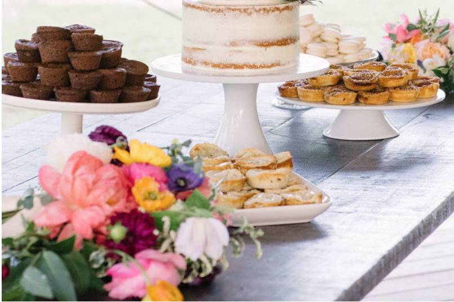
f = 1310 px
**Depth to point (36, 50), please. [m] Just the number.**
1.94

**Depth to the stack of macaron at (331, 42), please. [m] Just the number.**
2.84

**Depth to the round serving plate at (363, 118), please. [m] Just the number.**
2.44

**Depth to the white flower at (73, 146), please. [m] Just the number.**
1.60

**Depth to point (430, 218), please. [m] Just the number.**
1.92

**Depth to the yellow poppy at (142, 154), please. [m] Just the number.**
1.62

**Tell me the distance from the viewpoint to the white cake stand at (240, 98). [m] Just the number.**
2.22

